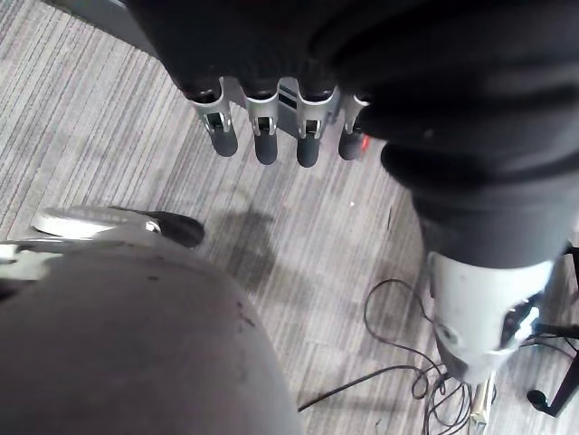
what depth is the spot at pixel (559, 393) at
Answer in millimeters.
822mm
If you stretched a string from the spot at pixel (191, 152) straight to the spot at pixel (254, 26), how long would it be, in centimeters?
56.7cm
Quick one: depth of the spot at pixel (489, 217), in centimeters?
6.7cm
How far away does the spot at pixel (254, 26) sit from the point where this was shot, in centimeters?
6.6cm
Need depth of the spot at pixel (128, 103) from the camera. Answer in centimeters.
54.4cm
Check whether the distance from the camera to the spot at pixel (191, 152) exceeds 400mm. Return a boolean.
true
